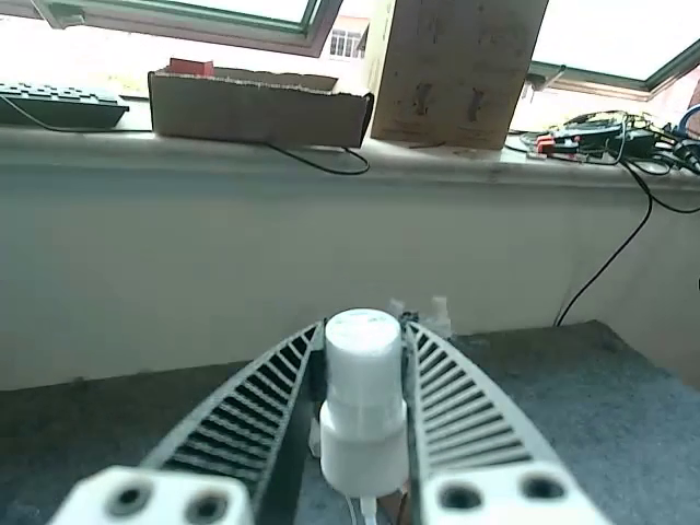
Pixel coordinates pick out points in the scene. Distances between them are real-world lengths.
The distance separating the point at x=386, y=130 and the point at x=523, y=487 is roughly 51.0 cm.
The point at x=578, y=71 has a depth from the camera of 110.9 cm.
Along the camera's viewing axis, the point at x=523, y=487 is 7.5 cm out.
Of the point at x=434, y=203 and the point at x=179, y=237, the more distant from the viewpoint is the point at x=434, y=203.
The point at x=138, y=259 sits 48.2 cm from the camera.
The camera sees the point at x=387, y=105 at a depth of 53.9 cm.
